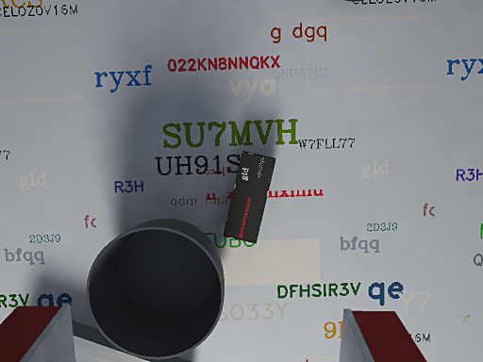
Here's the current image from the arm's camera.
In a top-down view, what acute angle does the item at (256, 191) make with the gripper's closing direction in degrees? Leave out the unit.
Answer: 78
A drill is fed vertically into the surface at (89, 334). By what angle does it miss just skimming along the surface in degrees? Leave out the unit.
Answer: 1
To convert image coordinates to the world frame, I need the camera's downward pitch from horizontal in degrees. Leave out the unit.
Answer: 84
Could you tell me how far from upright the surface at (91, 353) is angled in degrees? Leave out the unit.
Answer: 90
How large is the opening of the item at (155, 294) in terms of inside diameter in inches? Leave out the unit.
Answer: 4
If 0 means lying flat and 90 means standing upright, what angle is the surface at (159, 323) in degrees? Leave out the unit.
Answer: 80
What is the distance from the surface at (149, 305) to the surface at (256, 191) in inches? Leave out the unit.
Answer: 6
